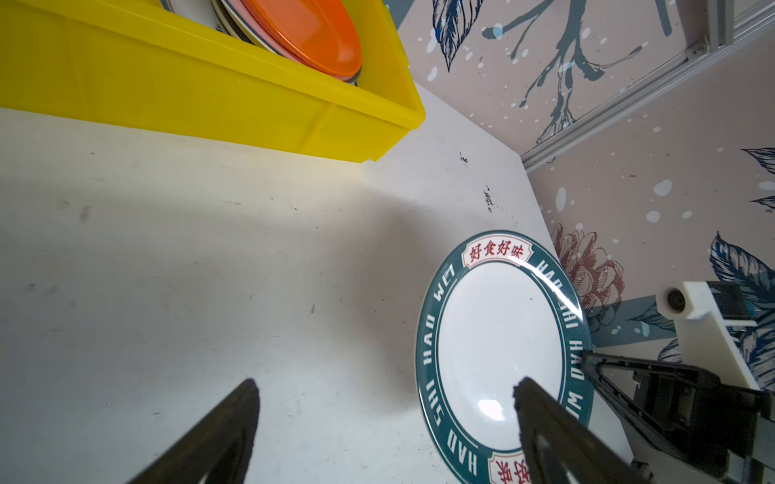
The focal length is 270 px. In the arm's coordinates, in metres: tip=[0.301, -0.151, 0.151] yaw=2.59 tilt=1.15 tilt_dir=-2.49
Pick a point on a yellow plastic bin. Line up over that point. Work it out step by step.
Yellow plastic bin: pixel (119, 63)
Where the gripper would land: (255, 405)
Error right in the picture ≈ -0.129 m
Error up in the picture ≈ 0.153 m
Picture right, in the arm's axes = (cos(yaw), sin(yaw)) = (cos(2.59), sin(2.59)) = (-0.852, 0.524)
Picture up, in the arm's axes = (-sin(yaw), cos(yaw)) = (-0.524, -0.852)
Move = error right × picture right + error up × picture up = -0.129 × (-0.852, 0.524) + 0.153 × (-0.524, -0.852) = (0.030, -0.198) m
Goal = tip + move = (0.301, -0.151) + (0.030, -0.198) = (0.331, -0.349) m
Distance to move = √(0.030² + (-0.198)²) = 0.200 m
Lined up to begin with (within 0.02 m)? 0.200 ≥ 0.02, so no
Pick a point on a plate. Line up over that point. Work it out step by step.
Plate: pixel (501, 328)
Where the gripper would land: (255, 405)
Error right in the picture ≈ 0.154 m
Error up in the picture ≈ 0.050 m
Picture right, in the arm's axes = (cos(yaw), sin(yaw)) = (cos(2.59), sin(2.59)) = (-0.852, 0.524)
Picture up, in the arm's axes = (-sin(yaw), cos(yaw)) = (-0.524, -0.852)
Move = error right × picture right + error up × picture up = 0.154 × (-0.852, 0.524) + 0.050 × (-0.524, -0.852) = (-0.157, 0.038) m
Goal = tip + move = (0.301, -0.151) + (-0.157, 0.038) = (0.144, -0.113) m
Distance to move = √((-0.157)² + 0.038²) = 0.162 m
Lined up to begin with (within 0.02 m)? 0.162 ≥ 0.02, so no
